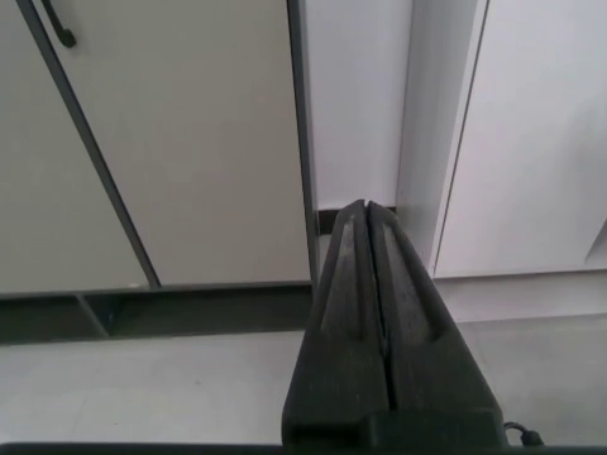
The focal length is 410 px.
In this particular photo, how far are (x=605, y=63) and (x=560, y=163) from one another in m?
0.136

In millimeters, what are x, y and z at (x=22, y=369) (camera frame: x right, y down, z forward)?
(-509, 259, 777)

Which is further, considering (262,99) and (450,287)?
(450,287)

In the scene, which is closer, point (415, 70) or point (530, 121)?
point (530, 121)

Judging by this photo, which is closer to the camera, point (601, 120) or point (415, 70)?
point (601, 120)

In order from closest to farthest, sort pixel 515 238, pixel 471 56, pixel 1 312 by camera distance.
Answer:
pixel 471 56 → pixel 515 238 → pixel 1 312

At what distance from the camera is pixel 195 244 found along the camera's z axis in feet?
2.116

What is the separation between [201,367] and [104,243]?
0.279 metres

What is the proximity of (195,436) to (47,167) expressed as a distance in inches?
18.05

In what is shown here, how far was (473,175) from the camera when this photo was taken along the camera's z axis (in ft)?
1.836

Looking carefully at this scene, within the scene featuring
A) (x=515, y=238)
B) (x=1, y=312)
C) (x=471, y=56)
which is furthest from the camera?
(x=1, y=312)

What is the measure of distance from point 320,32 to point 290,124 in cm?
29.8

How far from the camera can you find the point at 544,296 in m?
0.768

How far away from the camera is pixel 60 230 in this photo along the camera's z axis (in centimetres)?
63.5

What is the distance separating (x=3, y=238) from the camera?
64.5 centimetres

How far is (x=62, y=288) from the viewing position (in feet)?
2.332

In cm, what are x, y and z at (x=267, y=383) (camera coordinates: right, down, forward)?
(-6.2, 27.3, 72.2)

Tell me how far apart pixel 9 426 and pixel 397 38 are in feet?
3.036

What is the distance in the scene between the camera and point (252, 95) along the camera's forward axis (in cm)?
49.4

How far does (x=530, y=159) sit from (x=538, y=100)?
86mm

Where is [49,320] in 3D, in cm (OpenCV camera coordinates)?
(-48.8, 18.0, 82.6)

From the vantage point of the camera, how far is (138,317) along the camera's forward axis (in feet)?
2.675

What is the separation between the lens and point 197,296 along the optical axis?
842 mm
